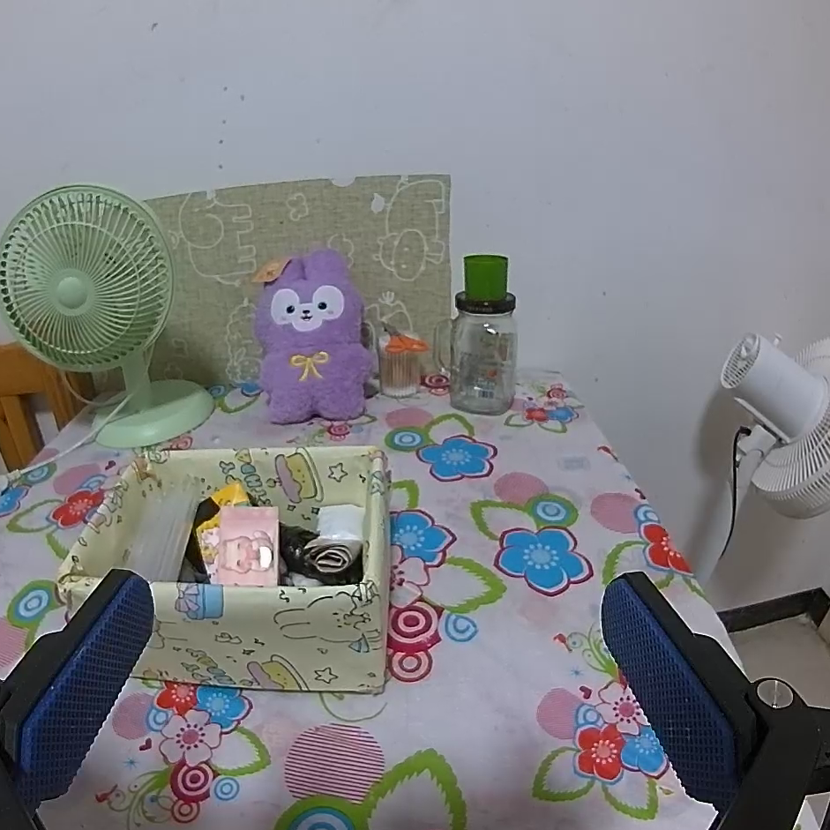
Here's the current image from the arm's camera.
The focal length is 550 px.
1. If you flipped this picture across its vertical axis, on which side of the purple plush bunny at <312, 344> would the white floor fan at <804, 426> be: right or left?
Left
2. If the purple plush bunny at <312, 344> and the white floor fan at <804, 426> got mixed up and traded places, where would the white floor fan at <804, 426> sit relative to the purple plush bunny at <312, 344> afterward, right or left?
Left
3. To slide the green desk fan at <85, 311> away from the centre of the photo, which side of it should you push on, left or right?
Right
